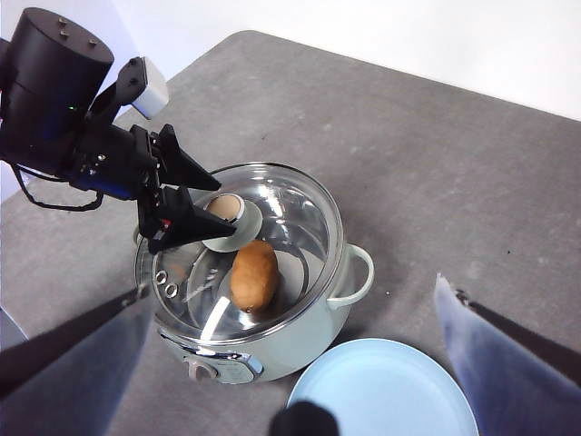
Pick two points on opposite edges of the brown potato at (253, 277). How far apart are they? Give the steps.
True size ≈ 5.4 cm
Edges: (231, 277), (278, 277)
Size in the image = 278 - 231 = 47 px
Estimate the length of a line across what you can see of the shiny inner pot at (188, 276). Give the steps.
True size ≈ 23.7 cm
Edges: (157, 320), (326, 190)
Size in the image = √((326 - 157)² + (320 - 190)²) = 213 px
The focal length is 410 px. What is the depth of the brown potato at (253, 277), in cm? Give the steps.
Distance from the camera = focal length × true size / size in the image = 410 × 5.4 / 47 = 47.1 cm
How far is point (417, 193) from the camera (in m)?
0.630
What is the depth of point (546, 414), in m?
0.084
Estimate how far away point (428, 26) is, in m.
0.723
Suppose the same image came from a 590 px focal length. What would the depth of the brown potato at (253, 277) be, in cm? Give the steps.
Distance from the camera = focal length × true size / size in the image = 590 × 5.4 / 47 = 67.8 cm
